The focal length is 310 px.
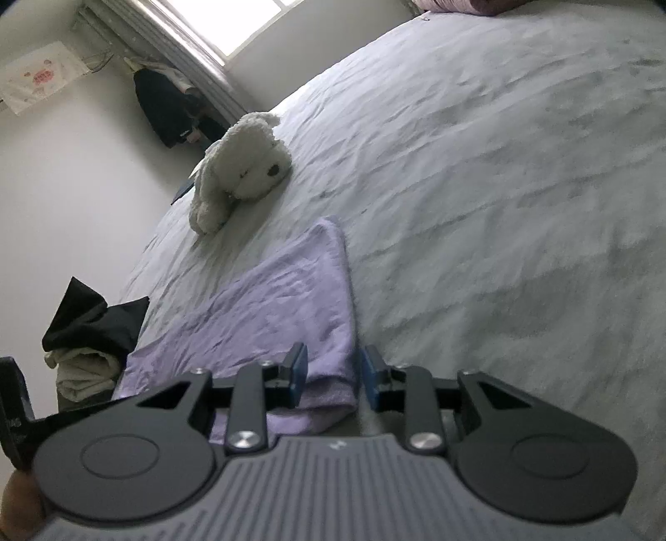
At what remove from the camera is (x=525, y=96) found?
0.689ft

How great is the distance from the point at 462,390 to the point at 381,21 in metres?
2.327

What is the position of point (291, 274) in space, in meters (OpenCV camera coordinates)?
(-0.036, -0.002, 0.252)

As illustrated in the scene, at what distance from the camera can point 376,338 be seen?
173 millimetres

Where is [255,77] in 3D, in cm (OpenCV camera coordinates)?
(-62.3, -154.3, 199.1)

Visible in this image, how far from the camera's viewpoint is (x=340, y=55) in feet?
5.944

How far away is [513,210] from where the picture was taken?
0.523 feet

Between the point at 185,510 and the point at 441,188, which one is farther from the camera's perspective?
the point at 441,188

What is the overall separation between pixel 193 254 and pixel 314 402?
45.4 centimetres

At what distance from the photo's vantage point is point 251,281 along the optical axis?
0.939 feet

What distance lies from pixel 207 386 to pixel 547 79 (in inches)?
13.92

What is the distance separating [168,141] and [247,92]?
2.412 feet

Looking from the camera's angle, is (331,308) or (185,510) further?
(331,308)

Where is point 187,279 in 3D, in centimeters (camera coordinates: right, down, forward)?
(-24.0, 0.5, 46.4)

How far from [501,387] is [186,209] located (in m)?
1.130

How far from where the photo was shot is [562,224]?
131 mm

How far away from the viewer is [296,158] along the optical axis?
1.582 ft

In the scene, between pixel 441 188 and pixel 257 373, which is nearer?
pixel 257 373

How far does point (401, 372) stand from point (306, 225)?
0.225 m

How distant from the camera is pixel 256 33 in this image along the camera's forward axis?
68.34 inches

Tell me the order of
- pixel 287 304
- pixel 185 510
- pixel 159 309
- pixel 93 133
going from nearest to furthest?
pixel 185 510, pixel 287 304, pixel 159 309, pixel 93 133

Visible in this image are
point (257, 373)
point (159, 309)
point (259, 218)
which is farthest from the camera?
point (159, 309)

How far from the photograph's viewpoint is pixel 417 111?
319 millimetres
